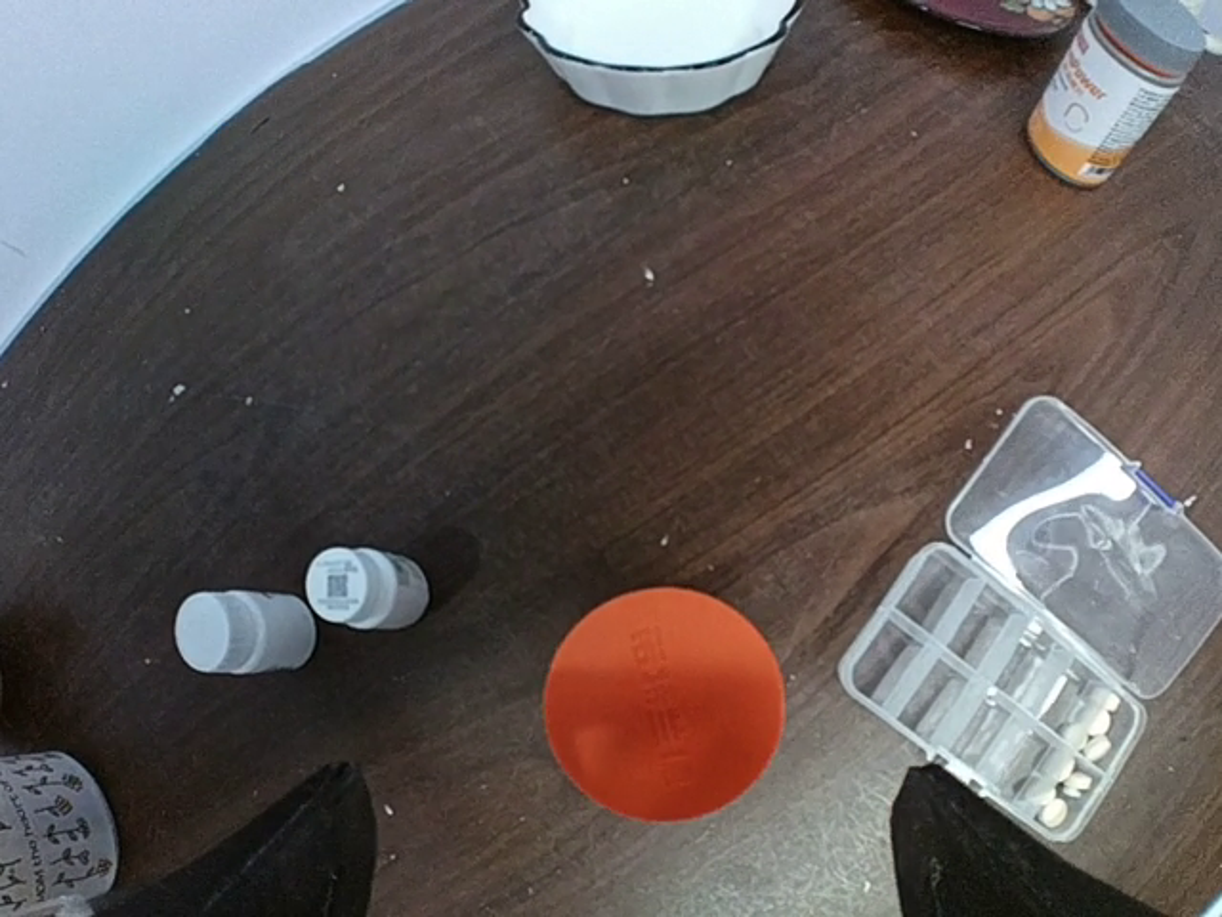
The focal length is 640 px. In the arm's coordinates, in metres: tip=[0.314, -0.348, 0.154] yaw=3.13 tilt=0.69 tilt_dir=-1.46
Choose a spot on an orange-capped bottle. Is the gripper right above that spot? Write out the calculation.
Orange-capped bottle: pixel (663, 703)
Where the gripper would land: (650, 770)
Offset right in the picture ≈ 0.003 m
Offset up in the picture ≈ 0.015 m
Picture right, in the arm's axes = (cos(yaw), sin(yaw)) = (cos(3.13), sin(3.13)) = (-1.000, 0.012)
Picture up, in the arm's axes = (-sin(yaw), cos(yaw)) = (-0.012, -1.000)
Move = offset right × picture right + offset up × picture up = 0.003 × (-1.000, 0.012) + 0.015 × (-0.012, -1.000) = (-0.003, -0.015) m
Goal = tip + move = (0.314, -0.348) + (-0.003, -0.015) = (0.311, -0.363) m
Distance to move = √((-0.003)² + (-0.015)²) = 0.015 m
Lined up (within 0.02 m)? 0.015 < 0.02, so yes
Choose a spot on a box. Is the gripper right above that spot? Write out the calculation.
Box: pixel (955, 661)
Where the gripper would land: (650, 770)
Offset right in the picture ≈ 0.108 m
Offset up in the picture ≈ 0.016 m
Picture right, in the arm's axes = (cos(yaw), sin(yaw)) = (cos(3.13), sin(3.13)) = (-1.000, 0.012)
Picture up, in the arm's axes = (-sin(yaw), cos(yaw)) = (-0.012, -1.000)
Move = offset right × picture right + offset up × picture up = 0.108 × (-1.000, 0.012) + 0.016 × (-0.012, -1.000) = (-0.108, -0.015) m
Goal = tip + move = (0.314, -0.348) + (-0.108, -0.015) = (0.206, -0.363) m
Distance to move = √((-0.108)² + (-0.015)²) = 0.109 m
Lined up (within 0.02 m)? 0.109 ≥ 0.02, so no
